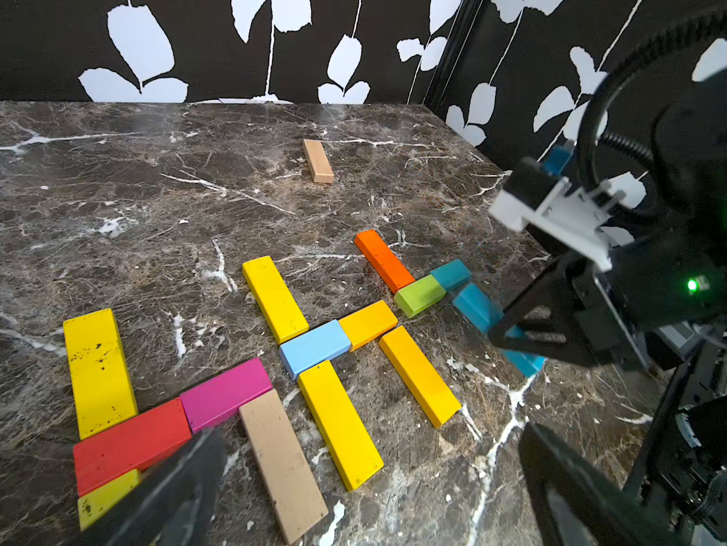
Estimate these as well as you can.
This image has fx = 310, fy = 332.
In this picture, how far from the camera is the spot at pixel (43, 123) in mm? 374 millimetres
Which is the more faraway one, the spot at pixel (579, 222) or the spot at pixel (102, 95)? the spot at pixel (102, 95)
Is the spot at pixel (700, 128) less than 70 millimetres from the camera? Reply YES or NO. NO
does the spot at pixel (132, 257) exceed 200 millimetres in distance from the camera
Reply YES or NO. YES
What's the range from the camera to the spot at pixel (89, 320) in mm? 242 millimetres
